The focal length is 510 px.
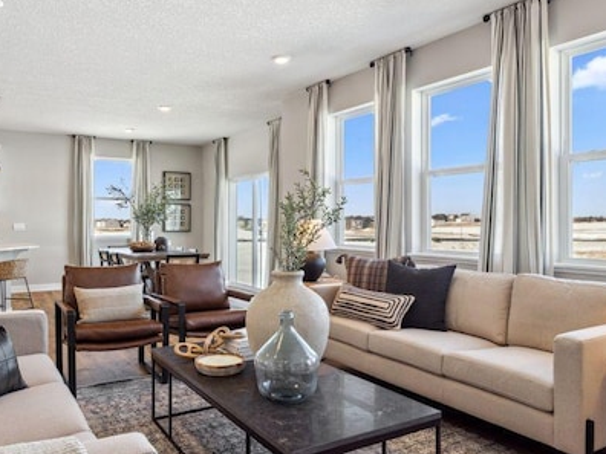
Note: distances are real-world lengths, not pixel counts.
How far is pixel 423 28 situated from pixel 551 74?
1091 mm

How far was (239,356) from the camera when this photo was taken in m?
2.70

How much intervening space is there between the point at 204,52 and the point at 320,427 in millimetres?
3737

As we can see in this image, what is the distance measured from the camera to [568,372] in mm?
2484

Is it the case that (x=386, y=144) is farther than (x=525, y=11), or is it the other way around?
(x=386, y=144)

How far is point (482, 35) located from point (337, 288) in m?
2.38

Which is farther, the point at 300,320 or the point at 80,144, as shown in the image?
the point at 80,144

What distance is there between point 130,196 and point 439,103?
636cm

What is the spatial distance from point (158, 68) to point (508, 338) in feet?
13.1

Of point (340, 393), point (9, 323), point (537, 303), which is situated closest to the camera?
point (340, 393)

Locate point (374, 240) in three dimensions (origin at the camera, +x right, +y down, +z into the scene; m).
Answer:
(0.73, 0.14, 5.44)

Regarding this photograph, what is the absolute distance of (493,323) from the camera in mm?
3447

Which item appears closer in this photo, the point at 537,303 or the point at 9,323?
the point at 9,323

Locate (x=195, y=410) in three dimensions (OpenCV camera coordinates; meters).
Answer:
(-0.66, 1.12, 3.08)

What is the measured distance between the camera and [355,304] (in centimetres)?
391

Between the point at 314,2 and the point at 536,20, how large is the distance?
1.58m

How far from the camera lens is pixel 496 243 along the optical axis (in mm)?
4059

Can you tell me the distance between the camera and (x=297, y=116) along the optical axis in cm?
638

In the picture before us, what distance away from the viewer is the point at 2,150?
26.5 feet

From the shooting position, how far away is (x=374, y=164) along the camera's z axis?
5348 mm

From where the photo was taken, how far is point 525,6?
383 centimetres

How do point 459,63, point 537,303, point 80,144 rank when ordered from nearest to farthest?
point 537,303 < point 459,63 < point 80,144

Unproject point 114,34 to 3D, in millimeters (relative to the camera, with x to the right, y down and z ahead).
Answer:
(-1578, -1607, 4096)
